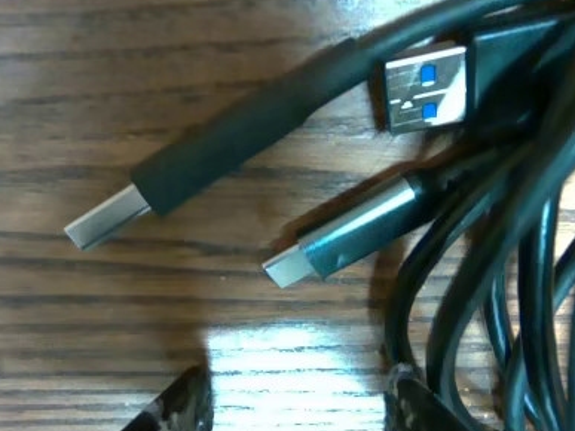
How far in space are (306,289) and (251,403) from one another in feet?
0.092

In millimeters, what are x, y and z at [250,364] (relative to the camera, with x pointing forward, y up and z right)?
(95, -30, -7)

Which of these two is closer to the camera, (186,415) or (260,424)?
(186,415)

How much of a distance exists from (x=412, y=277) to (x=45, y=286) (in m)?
0.066

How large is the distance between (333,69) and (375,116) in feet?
0.035

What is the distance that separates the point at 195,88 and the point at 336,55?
0.023 m

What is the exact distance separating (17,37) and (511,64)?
0.076 m

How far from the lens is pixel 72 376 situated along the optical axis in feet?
0.306

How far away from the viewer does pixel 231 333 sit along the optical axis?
0.304 feet

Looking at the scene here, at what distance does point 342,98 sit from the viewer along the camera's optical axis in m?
0.079

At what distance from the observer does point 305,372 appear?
9.7 centimetres

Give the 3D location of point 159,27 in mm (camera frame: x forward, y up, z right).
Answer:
(74, 28, -19)

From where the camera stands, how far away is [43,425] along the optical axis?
0.317 feet

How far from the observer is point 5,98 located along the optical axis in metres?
0.076

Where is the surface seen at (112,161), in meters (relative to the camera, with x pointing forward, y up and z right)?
(0.080, 0.009, -0.029)

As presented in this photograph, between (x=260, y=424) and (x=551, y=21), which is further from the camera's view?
(x=260, y=424)

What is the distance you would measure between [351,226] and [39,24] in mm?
58

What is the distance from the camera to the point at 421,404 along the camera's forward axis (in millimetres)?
75

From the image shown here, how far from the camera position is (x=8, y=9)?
7.2cm

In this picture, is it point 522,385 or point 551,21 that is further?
point 522,385

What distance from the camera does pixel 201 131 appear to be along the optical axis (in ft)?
0.258
